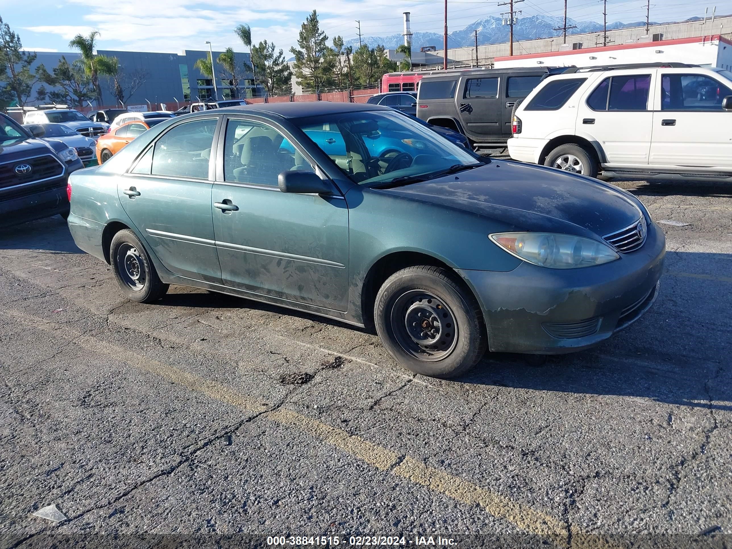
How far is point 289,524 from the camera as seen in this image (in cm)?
250

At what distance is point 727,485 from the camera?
2508mm

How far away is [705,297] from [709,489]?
250 centimetres

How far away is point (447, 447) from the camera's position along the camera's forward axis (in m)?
2.96

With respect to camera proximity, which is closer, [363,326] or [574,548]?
[574,548]

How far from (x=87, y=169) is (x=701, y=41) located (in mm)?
20764

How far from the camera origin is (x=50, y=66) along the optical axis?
65.8 meters

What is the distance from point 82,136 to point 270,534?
16994mm

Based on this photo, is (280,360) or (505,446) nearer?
(505,446)

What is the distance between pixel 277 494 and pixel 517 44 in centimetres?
7080

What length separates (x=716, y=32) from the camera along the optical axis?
51.6 meters

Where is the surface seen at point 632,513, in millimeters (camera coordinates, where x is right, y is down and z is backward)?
(1059, 952, -2398)

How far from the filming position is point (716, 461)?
8.77ft

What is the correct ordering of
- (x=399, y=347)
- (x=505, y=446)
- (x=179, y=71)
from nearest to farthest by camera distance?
(x=505, y=446)
(x=399, y=347)
(x=179, y=71)

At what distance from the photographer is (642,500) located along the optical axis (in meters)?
2.46

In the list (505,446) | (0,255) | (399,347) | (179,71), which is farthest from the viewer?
(179,71)

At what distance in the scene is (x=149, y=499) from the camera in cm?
273

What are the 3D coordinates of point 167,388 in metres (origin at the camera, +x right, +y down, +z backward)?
(-1.25, 0.71, -3.78)

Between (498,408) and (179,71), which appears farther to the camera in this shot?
(179,71)

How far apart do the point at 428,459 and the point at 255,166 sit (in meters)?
2.46

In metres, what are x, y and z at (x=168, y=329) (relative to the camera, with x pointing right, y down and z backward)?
(-1.57, 0.44, -4.78)

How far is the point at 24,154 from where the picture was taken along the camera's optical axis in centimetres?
870

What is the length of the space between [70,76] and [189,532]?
59767 mm
